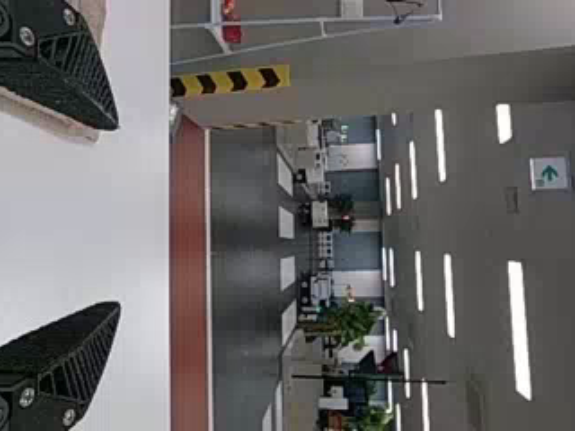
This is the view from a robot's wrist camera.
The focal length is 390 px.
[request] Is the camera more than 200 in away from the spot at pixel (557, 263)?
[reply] no
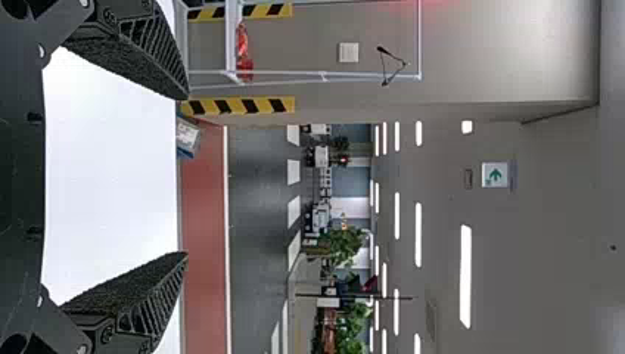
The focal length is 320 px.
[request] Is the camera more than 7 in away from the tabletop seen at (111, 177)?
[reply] yes
